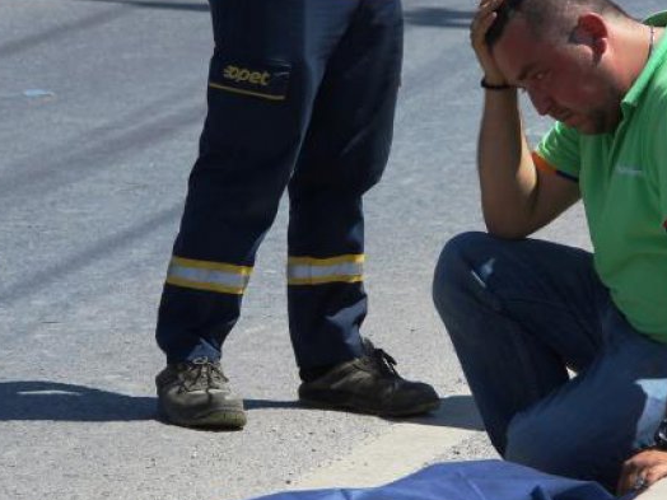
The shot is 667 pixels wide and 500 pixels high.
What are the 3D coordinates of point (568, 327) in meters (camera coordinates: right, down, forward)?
(0.45, 0.15, 9.41)

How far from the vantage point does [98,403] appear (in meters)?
10.5

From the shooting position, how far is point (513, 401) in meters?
9.45

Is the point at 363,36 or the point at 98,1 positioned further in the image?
the point at 98,1

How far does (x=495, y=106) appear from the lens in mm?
9198

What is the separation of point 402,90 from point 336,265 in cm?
729

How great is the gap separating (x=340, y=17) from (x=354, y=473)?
3.41ft

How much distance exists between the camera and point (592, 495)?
27.1ft

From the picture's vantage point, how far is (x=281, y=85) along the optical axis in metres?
9.93

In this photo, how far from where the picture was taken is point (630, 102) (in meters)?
8.46

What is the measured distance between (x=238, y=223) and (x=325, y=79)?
1.22ft

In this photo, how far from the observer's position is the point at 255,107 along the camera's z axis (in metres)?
9.98

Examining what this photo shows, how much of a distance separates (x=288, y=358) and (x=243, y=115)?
57.1 inches

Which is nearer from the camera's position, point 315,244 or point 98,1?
point 315,244

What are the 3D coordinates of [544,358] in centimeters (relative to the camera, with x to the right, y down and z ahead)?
(41, 21, 945)

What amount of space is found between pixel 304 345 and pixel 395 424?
34 cm

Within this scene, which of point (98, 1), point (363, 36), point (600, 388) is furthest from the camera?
point (98, 1)

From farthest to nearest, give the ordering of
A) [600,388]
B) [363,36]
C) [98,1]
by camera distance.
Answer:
[98,1] → [363,36] → [600,388]

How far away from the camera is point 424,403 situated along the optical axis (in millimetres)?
10496

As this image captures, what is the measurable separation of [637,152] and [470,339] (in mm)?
1103

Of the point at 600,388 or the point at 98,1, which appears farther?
the point at 98,1

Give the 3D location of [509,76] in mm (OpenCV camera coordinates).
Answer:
(308, -303, 8526)

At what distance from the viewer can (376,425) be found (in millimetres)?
10403
